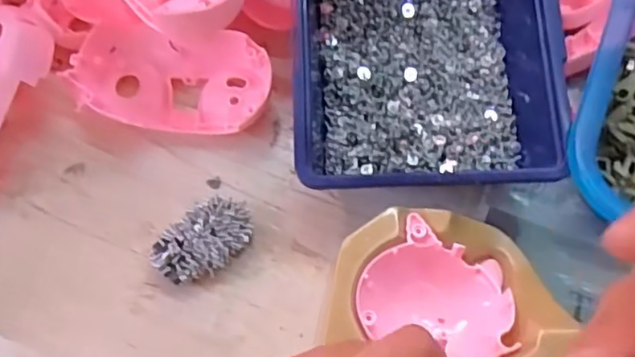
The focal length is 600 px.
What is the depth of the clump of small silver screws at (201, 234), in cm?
33.3
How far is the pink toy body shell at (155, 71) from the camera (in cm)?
36.6
